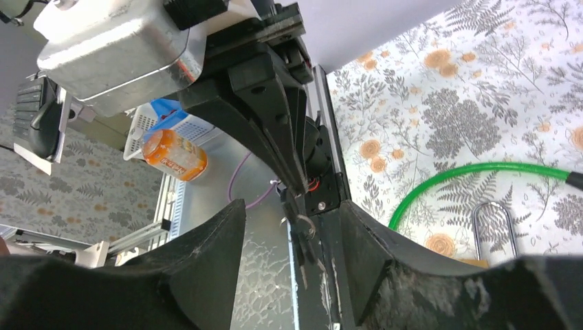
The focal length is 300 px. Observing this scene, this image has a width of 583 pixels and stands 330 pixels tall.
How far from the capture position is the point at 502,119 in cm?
45.2

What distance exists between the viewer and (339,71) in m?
0.71

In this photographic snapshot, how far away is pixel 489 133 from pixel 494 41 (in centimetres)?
18.9

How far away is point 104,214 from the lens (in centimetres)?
192.7

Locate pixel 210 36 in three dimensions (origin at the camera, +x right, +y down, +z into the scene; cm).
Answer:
(-3.8, -6.0, 13.4)

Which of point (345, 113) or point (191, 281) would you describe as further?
point (345, 113)

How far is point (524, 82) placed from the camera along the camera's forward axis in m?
0.46

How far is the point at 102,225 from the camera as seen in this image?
1.89 m

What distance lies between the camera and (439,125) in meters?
0.51

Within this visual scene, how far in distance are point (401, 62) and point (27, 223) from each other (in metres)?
2.03

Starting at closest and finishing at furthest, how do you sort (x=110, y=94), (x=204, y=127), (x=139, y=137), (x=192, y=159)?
(x=110, y=94) → (x=192, y=159) → (x=204, y=127) → (x=139, y=137)

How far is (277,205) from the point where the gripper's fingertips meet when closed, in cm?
47.8

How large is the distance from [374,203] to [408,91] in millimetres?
233

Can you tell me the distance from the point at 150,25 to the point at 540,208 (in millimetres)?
472

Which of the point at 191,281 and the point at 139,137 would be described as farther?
the point at 139,137

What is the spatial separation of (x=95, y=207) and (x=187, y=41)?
222.3 cm

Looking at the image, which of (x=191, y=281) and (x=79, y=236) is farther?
(x=79, y=236)

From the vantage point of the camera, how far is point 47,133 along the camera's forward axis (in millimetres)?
488

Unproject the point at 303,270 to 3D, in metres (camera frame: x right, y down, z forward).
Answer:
(0.015, 0.172, 0.501)

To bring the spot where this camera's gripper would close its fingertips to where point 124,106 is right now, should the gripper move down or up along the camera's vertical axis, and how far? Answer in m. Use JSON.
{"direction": "up", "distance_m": 0.039}

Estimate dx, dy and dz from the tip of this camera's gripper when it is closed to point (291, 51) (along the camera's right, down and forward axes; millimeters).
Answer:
(-1, -88, 27)

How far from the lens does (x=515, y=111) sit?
448mm

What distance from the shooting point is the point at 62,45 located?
0.08m

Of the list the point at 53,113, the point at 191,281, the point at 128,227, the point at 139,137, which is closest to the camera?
the point at 191,281

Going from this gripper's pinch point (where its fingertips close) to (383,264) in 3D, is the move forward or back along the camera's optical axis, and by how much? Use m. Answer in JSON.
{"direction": "back", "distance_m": 0.073}

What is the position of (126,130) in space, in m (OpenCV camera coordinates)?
(-1.302, -0.291, 2.295)

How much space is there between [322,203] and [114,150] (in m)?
2.11
